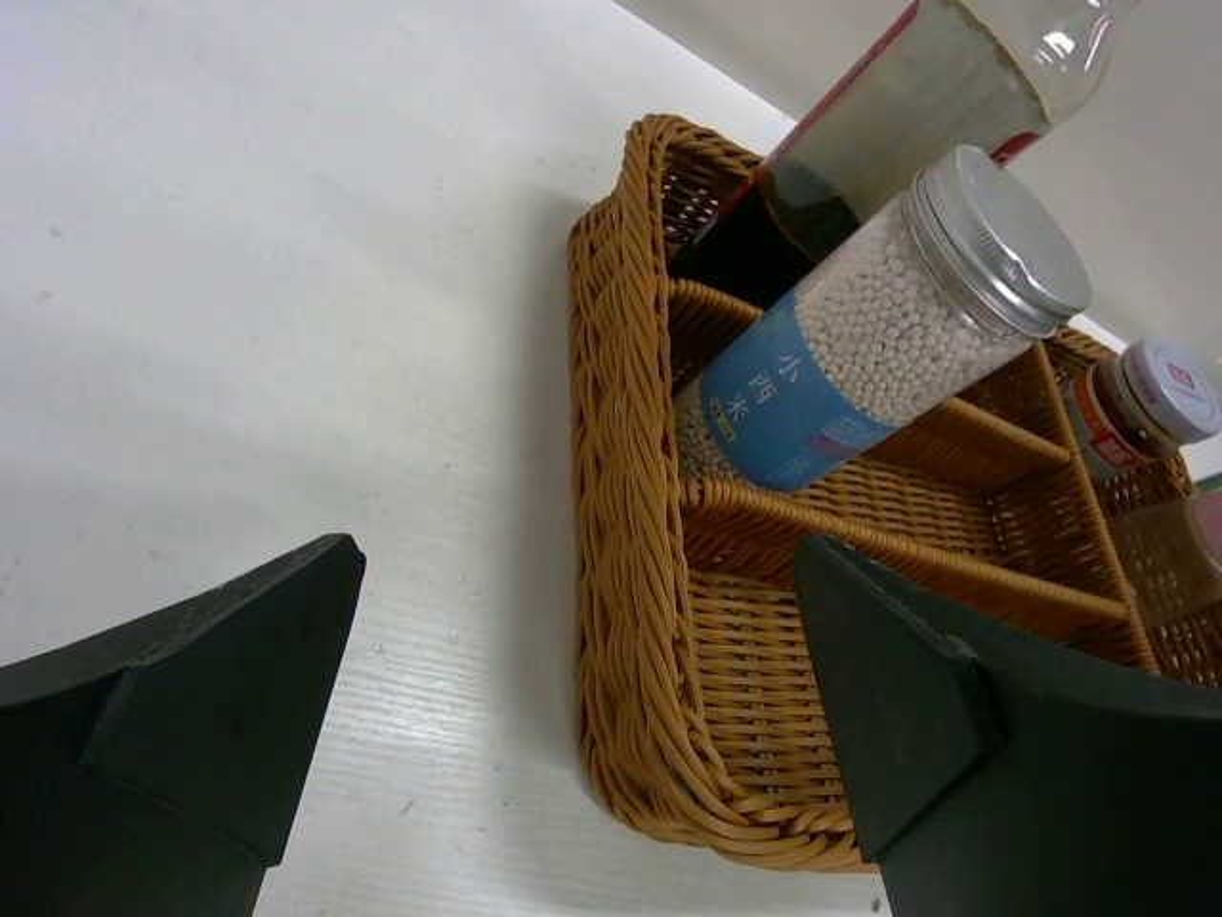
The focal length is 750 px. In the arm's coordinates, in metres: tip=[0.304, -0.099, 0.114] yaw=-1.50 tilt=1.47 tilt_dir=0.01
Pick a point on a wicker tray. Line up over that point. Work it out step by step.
Wicker tray: at (707, 746)
Spot straight below the gripper: (408, 682)
Gap right in the picture ~ 0.061 m
Gap up in the picture ~ -0.023 m
Picture right, in the arm's axes = (cos(yaw), sin(yaw)) = (cos(-1.50), sin(-1.50)) = (0.071, -0.997)
Picture up, in the arm's axes = (-sin(yaw), cos(yaw)) = (0.997, 0.071)
Move = gap right * picture right + gap up * picture up = 0.061 * (0.071, -0.997) + (-0.023) * (0.997, 0.071) = (-0.019, -0.062) m
Target = tip + move = (0.304, -0.099) + (-0.019, -0.062) = (0.285, -0.161) m
Length of the move = sqrt((-0.019)**2 + (-0.062)**2) = 0.065 m
Already lined up (within 0.02 m)? 0.065 >= 0.02, so no
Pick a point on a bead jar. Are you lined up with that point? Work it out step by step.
Bead jar: at (961, 272)
Spot straight below the gripper: (408, 682)
Gap right in the picture ~ 0.086 m
Gap up in the picture ~ 0.081 m
Picture right, in the arm's axes = (cos(yaw), sin(yaw)) = (cos(-1.50), sin(-1.50)) = (0.071, -0.997)
Picture up, in the arm's axes = (-sin(yaw), cos(yaw)) = (0.997, 0.071)
Move = gap right * picture right + gap up * picture up = 0.086 * (0.071, -0.997) + 0.081 * (0.997, 0.071) = (0.087, -0.080) m
Target = tip + move = (0.304, -0.099) + (0.087, -0.080) = (0.391, -0.179) m
Length of the move = sqrt(0.087**2 + (-0.080)**2) = 0.118 m
Lined up (within 0.02 m)? 0.118 >= 0.02, so no
